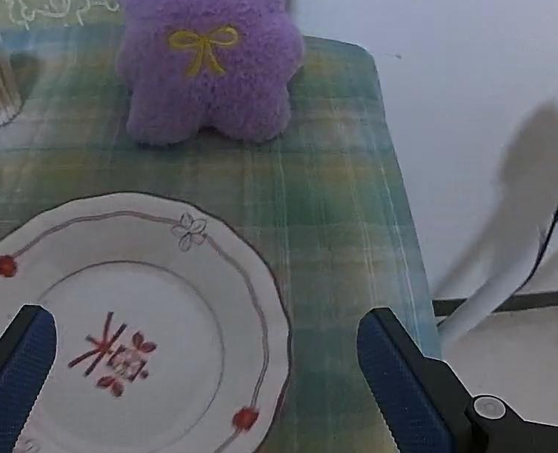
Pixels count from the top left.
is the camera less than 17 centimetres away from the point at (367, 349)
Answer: Yes.
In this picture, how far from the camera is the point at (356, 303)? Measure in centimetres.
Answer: 26.2 centimetres.
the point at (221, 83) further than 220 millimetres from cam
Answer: Yes.
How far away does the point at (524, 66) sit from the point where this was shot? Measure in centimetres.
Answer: 46.1 centimetres.
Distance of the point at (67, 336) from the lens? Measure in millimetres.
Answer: 225 millimetres.
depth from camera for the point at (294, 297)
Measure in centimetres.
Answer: 26.1 centimetres.
